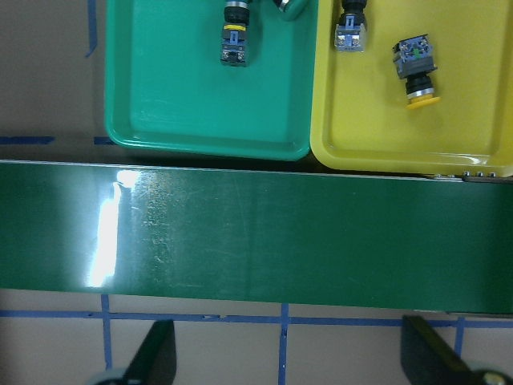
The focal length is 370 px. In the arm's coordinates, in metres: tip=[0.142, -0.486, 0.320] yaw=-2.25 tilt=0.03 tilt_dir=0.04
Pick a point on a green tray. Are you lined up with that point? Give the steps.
Green tray: at (173, 99)
Spot straight below the gripper: (274, 224)
Error right in the picture ≈ -0.121 m
Error up in the picture ≈ 0.148 m
Picture right, in the arm's axes = (cos(yaw), sin(yaw)) = (cos(-2.25), sin(-2.25)) = (-0.628, -0.778)
Picture up, in the arm's axes = (-sin(yaw), cos(yaw)) = (0.778, -0.628)
Move = error right × picture right + error up × picture up = -0.121 × (-0.628, -0.778) + 0.148 × (0.778, -0.628) = (0.191, 0.001) m
New position = tip + move = (0.142, -0.486) + (0.191, 0.001) = (0.333, -0.485) m
Length of the move = √(0.191² + 0.001²) = 0.191 m
Lined up (within 0.02 m)? 0.191 ≥ 0.02, so no
